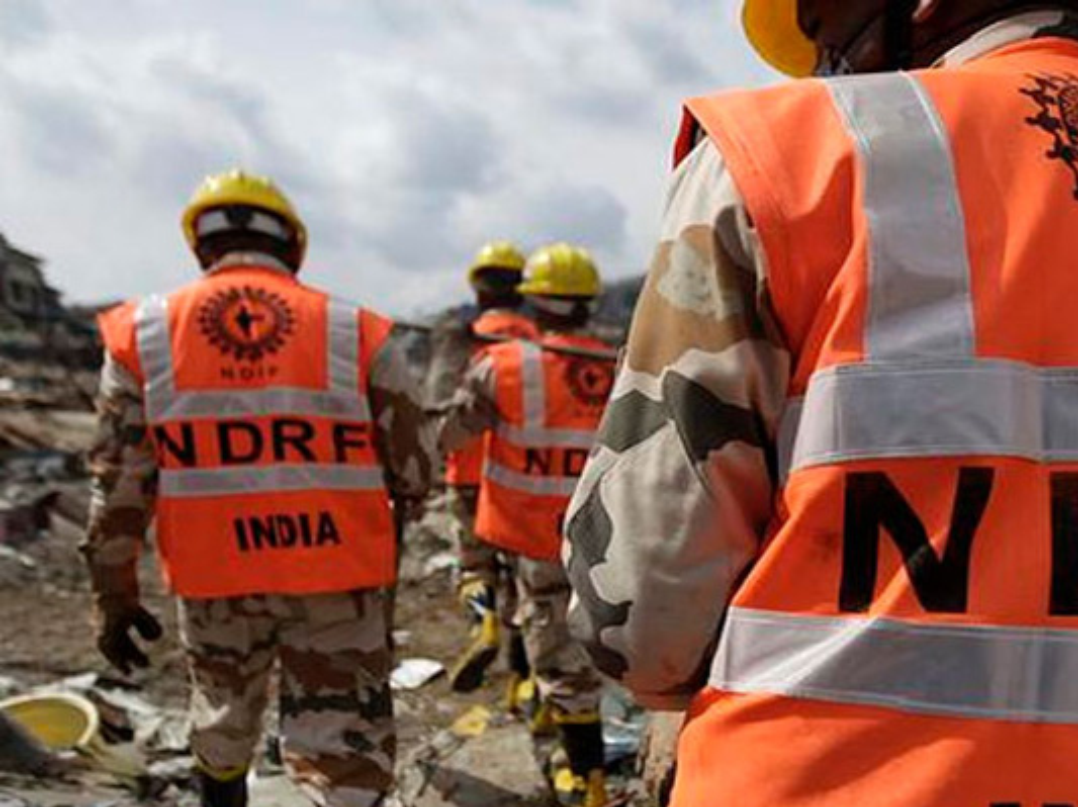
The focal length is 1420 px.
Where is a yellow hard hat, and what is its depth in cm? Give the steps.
Position in the image: (243, 197)
Opposite edges: (191, 199), (296, 211)
Size in pixels = sqrt((296 - 191)**2 + (211 - 199)**2) = 106 px
Actual size ~ 18.9 cm
Depth = focal length * actual size / size in pixels = 1420 * 18.9 / 106 = 253.2 cm
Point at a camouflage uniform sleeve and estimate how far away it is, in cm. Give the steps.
Position in the image: (682, 450)
Opposite edges: (642, 700), (719, 154)
Size in pixels = sqrt((719 - 642)**2 + (700 - 154)**2) = 551 px
Actual size ~ 46.5 cm
Depth = focal length * actual size / size in pixels = 1420 * 46.5 / 551 = 119.8 cm
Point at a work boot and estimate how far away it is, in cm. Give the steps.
Position in the image: (480, 636)
Opposite edges: (470, 690), (482, 579)
Size in pixels = sqrt((482 - 470)**2 + (690 - 579)**2) = 112 px
Actual size ~ 30.9 cm
Depth = focal length * actual size / size in pixels = 1420 * 30.9 / 112 = 391.8 cm
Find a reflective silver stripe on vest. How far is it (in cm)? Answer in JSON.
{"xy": [1020, 670], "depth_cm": 114.0}
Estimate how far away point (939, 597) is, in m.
1.14
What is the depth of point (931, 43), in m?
1.34
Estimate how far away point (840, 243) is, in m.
1.16
